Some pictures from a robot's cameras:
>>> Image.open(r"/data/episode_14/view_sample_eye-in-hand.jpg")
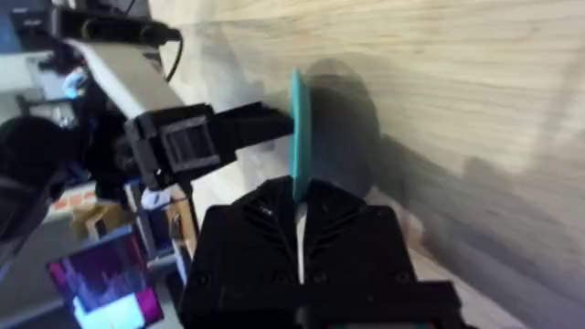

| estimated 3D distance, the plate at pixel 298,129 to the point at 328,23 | 79 mm |
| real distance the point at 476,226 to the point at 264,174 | 243 mm |
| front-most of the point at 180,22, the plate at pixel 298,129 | The plate at pixel 298,129 |
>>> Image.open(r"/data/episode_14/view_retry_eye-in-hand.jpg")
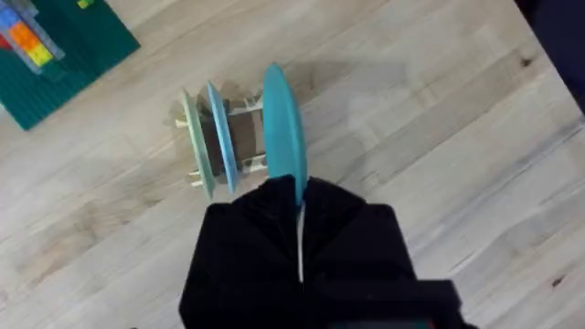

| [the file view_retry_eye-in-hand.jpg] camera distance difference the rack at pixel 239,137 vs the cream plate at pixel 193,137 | 116 mm |
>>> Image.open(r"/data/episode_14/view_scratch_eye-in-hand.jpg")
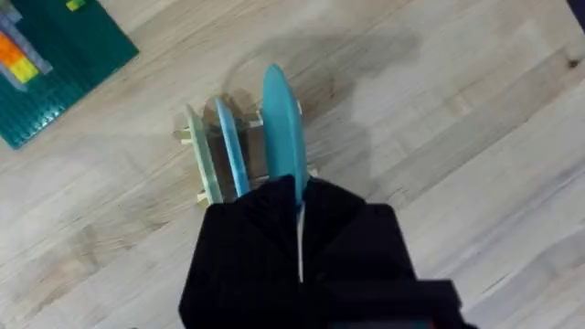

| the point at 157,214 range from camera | 355 mm |
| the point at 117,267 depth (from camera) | 356 mm |
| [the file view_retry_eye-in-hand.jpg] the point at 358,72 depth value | 409 mm |
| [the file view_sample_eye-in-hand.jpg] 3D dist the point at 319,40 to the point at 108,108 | 243 mm |
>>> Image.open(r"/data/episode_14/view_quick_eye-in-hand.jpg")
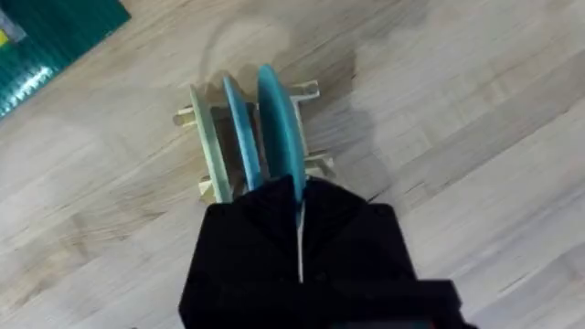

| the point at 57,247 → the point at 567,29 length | 537 mm |
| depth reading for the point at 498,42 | 323 mm |
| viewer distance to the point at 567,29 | 327 mm |
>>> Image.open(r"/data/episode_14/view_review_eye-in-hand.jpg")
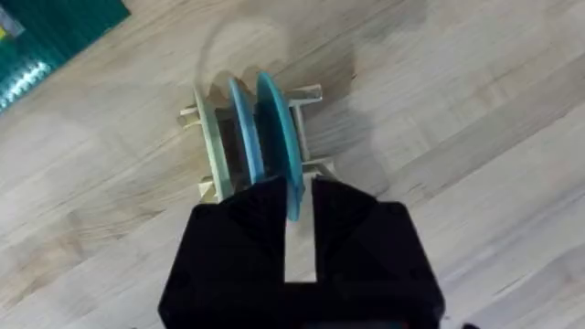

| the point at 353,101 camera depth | 321 mm |
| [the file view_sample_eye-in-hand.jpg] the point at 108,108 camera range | 346 mm |
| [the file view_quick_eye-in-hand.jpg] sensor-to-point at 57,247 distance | 320 mm |
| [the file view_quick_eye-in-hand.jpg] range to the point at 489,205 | 350 mm |
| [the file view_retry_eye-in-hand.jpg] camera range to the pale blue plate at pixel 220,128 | 283 mm |
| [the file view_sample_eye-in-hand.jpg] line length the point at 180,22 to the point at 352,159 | 375 mm |
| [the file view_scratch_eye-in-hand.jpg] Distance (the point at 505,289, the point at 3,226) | 554 mm |
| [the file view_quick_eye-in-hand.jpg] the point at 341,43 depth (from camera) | 311 mm |
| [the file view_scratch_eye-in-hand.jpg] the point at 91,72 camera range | 340 mm |
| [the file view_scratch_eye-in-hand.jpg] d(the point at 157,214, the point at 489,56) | 402 mm |
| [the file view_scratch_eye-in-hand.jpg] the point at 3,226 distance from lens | 345 mm |
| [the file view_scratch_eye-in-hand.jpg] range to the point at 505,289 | 389 mm |
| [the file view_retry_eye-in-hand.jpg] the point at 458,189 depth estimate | 421 mm |
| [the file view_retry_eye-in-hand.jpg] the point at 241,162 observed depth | 391 mm |
